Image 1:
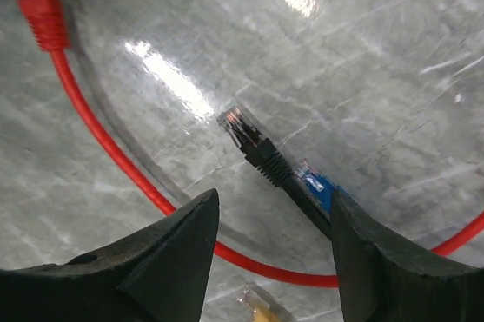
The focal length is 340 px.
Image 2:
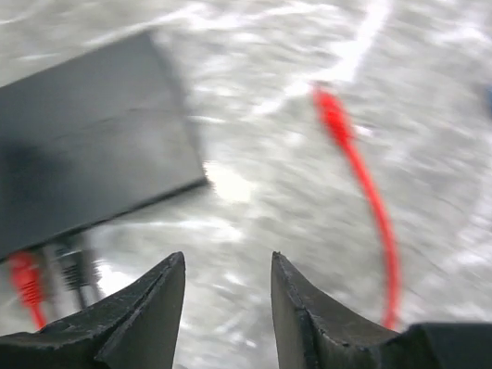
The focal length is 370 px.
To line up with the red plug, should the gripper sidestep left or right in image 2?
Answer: left
